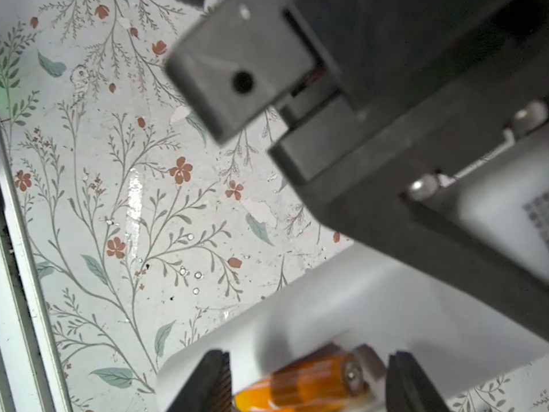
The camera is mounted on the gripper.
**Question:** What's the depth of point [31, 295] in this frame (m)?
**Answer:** ~0.339 m

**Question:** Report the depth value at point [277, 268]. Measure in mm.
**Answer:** ~321 mm

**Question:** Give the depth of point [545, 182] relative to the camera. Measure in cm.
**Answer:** ~8.2 cm

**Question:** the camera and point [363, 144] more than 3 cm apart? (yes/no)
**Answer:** yes

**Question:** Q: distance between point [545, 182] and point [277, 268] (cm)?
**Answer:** ~25.1 cm

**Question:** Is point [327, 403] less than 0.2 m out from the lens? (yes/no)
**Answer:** yes

